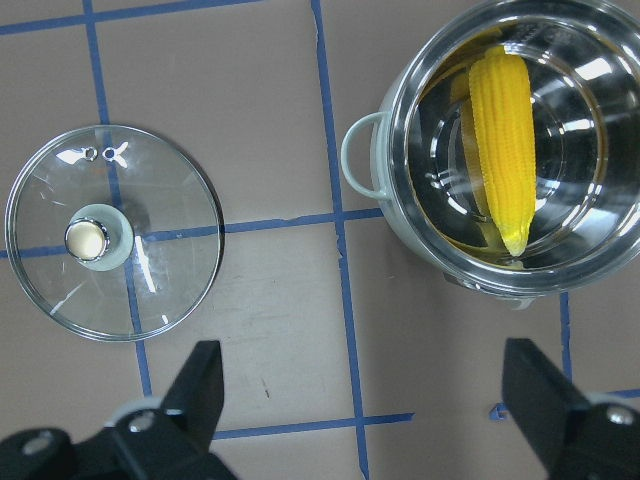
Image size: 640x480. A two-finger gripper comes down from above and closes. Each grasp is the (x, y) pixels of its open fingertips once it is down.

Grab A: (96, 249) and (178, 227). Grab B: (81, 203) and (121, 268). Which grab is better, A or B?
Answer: B

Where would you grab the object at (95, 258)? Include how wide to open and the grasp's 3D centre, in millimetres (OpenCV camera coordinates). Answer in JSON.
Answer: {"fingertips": [[61, 240], [142, 239]], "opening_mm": 84, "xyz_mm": [-232, 2, 478]}

